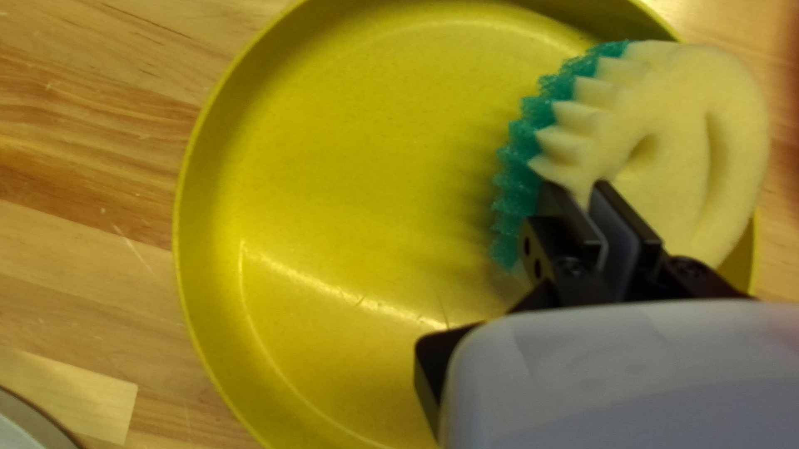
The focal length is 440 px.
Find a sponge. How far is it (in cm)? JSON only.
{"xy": [645, 120], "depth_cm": 14.2}
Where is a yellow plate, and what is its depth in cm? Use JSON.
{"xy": [337, 192], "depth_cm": 20.5}
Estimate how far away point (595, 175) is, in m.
0.142
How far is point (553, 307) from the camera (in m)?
0.104
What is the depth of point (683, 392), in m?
0.064
